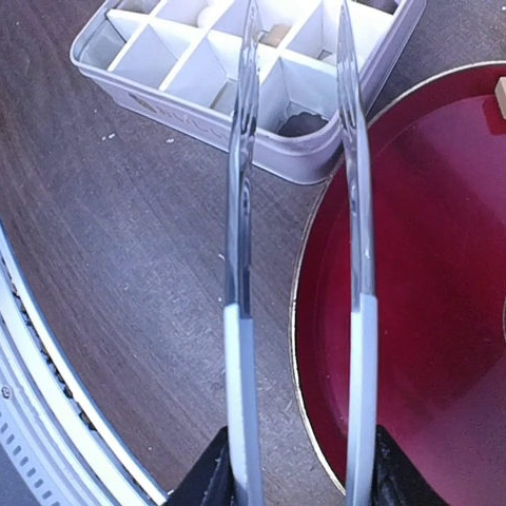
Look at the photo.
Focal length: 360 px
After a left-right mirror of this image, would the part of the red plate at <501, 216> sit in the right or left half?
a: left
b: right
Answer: a: left
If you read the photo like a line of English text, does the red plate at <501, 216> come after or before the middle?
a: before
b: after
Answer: b: after
